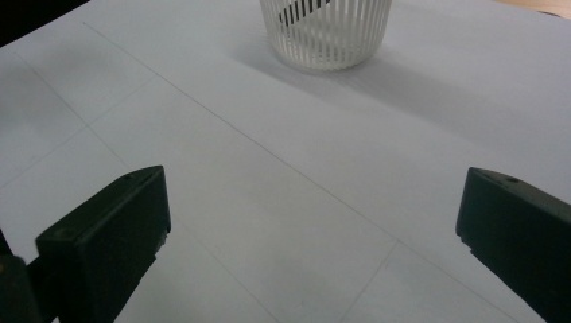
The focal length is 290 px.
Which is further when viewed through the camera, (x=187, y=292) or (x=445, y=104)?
(x=445, y=104)

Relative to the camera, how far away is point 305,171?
0.791 ft

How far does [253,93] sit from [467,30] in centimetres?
23.4

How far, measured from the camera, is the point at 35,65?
0.377 m

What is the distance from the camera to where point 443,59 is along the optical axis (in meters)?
0.288

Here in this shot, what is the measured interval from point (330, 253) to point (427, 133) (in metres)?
0.130

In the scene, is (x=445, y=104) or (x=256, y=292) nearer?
(x=256, y=292)

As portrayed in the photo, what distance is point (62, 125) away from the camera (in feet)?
1.014

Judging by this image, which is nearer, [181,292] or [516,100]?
[181,292]

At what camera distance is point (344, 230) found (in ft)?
0.692

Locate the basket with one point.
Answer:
(326, 37)

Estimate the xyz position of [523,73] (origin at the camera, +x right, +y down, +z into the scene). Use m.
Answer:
(0.218, -0.080, 0.266)

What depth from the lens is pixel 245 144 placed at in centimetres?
26.4

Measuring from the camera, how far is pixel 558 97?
247 mm

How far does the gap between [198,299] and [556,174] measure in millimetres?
271

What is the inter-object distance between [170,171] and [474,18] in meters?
0.352

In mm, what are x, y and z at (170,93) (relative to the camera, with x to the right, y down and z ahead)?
(-123, -73, 315)

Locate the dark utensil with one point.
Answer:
(302, 11)

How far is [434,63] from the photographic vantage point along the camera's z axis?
28.6 centimetres
